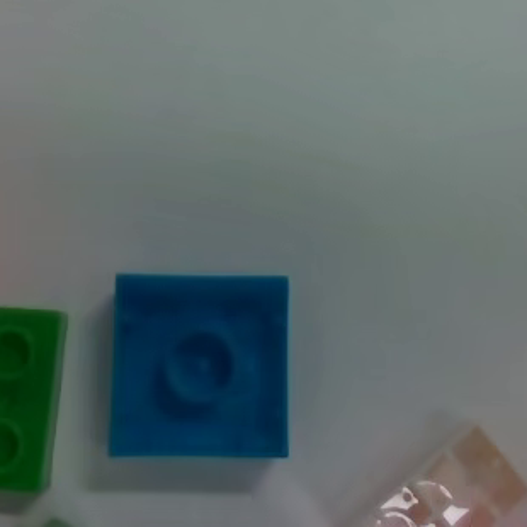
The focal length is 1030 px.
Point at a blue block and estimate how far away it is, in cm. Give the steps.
Position in the image: (201, 352)
Endpoints: (198, 277), (198, 454)
Apparent span = 454 - 277 = 177 px
Real span ≈ 3.1 cm
Distance = focal length * real span / apparent span = 1030 * 3.1 / 177 = 18.0 cm
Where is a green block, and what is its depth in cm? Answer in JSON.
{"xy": [16, 364], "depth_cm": 18.6}
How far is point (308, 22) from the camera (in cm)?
21.1
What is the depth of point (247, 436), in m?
0.185
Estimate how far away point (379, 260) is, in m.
0.201
